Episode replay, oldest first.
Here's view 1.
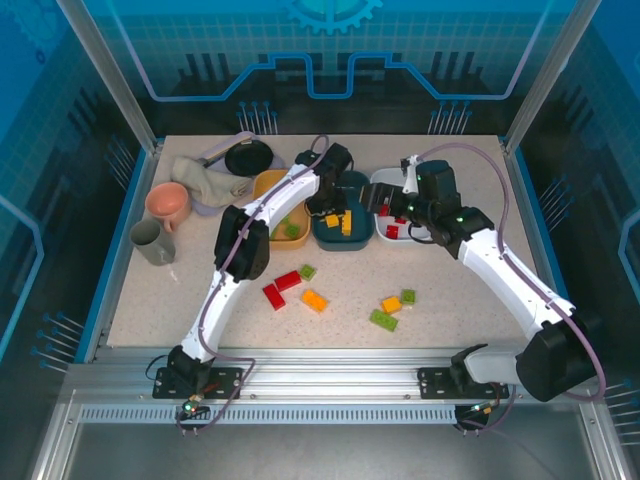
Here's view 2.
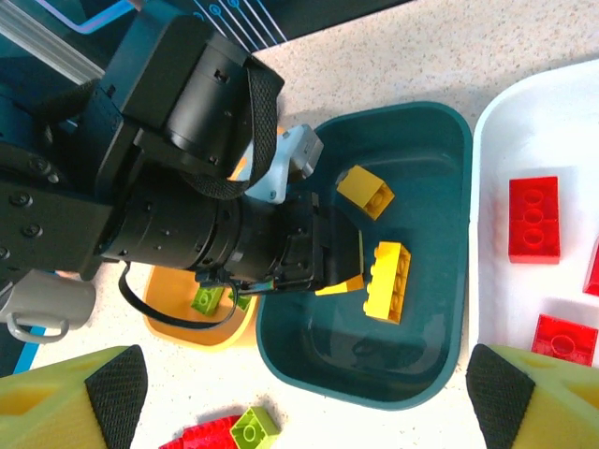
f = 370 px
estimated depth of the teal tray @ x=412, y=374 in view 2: 29.3 centimeters
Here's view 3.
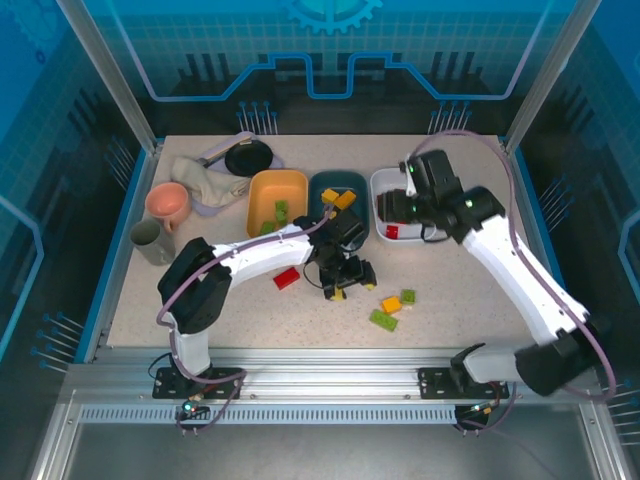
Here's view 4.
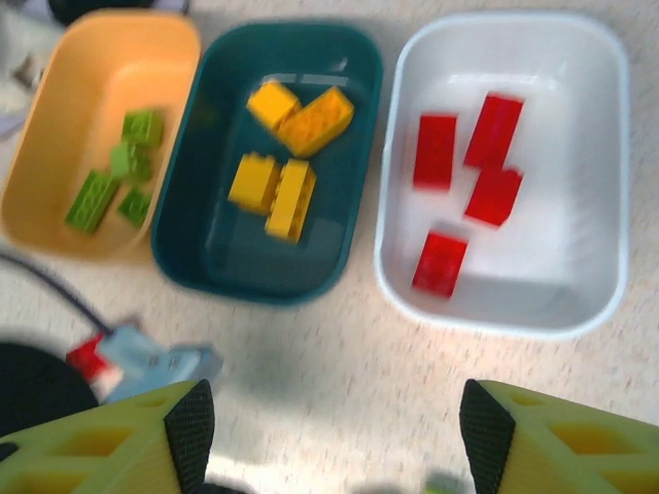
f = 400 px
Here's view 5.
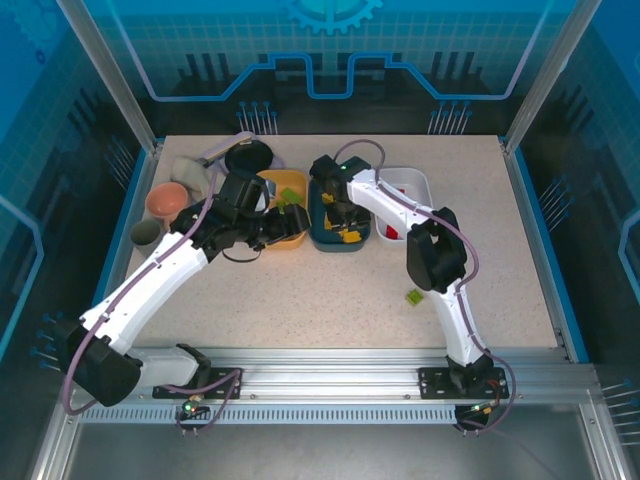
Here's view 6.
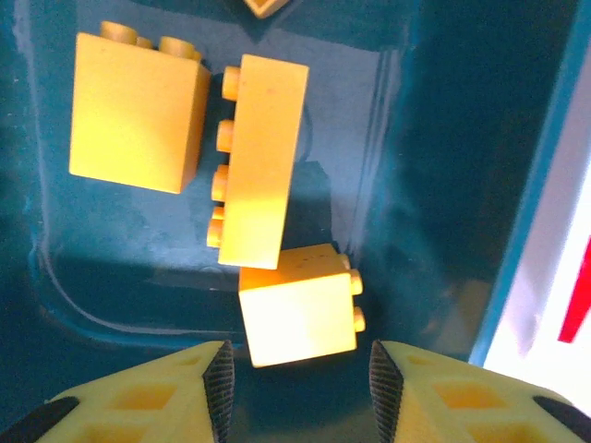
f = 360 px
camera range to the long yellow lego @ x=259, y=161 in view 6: 10.9 centimeters
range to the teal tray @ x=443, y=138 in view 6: 11.6 centimeters
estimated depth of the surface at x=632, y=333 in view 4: 30.2 centimeters
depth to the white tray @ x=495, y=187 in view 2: 30.1 centimeters
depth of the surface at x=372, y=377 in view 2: 30.7 centimeters
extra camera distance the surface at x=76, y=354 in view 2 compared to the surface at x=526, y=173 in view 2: 24.4 centimeters
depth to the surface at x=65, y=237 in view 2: 14.1 centimeters
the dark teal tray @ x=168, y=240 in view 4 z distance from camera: 33.5 centimeters
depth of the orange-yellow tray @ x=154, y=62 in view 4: 43.5 centimeters
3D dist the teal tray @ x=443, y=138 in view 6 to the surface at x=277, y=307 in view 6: 7.8 centimeters
